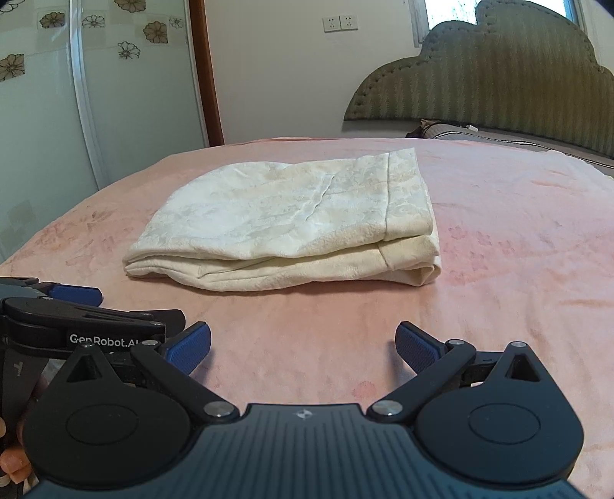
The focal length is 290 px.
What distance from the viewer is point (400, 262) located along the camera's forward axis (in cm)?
17.7

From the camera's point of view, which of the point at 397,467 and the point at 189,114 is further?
the point at 189,114

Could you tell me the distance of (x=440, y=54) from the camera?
999 mm

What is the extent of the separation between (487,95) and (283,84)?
3.512ft

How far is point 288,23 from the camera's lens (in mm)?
1135

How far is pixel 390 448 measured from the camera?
0.045 meters

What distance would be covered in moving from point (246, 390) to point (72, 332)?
0.312 feet

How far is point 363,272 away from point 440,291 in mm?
57

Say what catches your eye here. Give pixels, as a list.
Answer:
- glass door (96, 96)

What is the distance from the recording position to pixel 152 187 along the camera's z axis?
0.483 m

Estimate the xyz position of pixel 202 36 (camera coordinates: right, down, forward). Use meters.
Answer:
(-0.615, -1.328, 1.199)

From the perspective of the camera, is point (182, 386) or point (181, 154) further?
point (181, 154)

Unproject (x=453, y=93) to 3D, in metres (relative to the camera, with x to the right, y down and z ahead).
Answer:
(0.705, -0.820, 1.079)

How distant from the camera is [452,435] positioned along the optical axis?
4.5cm

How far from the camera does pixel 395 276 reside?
0.190 metres

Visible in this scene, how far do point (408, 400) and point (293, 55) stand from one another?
163.6cm

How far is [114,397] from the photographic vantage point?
0.053 m
